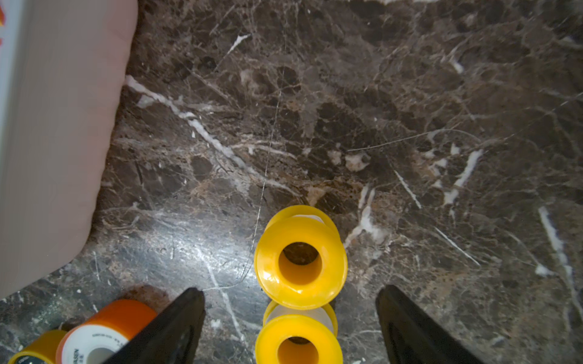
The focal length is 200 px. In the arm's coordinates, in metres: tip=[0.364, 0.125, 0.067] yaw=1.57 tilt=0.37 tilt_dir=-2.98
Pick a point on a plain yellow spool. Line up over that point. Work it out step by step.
Plain yellow spool: at (302, 287)
Where the gripper would land: (296, 246)
Gap right in the picture ≈ 0.005 m
Gap up in the picture ≈ -0.016 m
Picture right, in the arm's axes = (cos(yaw), sin(yaw)) = (cos(1.57), sin(1.57)) = (0.001, 1.000)
Picture up, in the arm's axes = (-sin(yaw), cos(yaw)) = (-1.000, 0.001)
Move = gap right · picture right + gap up · picture up = 0.005 · (0.001, 1.000) + (-0.016) · (-1.000, 0.001) = (0.016, 0.005) m
Target = tip + move = (0.364, 0.125) + (0.016, 0.005) = (0.380, 0.130) m
Length of the move = √(0.016² + 0.005²) = 0.017 m
Lined up to begin with (within 0.02 m)? 0.017 < 0.02, so yes
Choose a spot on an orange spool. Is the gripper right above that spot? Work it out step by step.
Orange spool: at (98, 338)
Where the gripper would land: (296, 246)
Gap right in the picture ≈ -0.141 m
Gap up in the picture ≈ -0.060 m
Picture right, in the arm's axes = (cos(yaw), sin(yaw)) = (cos(1.57), sin(1.57)) = (0.001, 1.000)
Picture up, in the arm's axes = (-sin(yaw), cos(yaw)) = (-1.000, 0.001)
Move = gap right · picture right + gap up · picture up = -0.141 · (0.001, 1.000) + (-0.060) · (-1.000, 0.001) = (0.060, -0.141) m
Target = tip + move = (0.364, 0.125) + (0.060, -0.141) = (0.424, -0.016) m
Length of the move = √(0.060² + (-0.141)²) = 0.153 m
Lined up (within 0.02 m)? 0.153 ≥ 0.02, so no
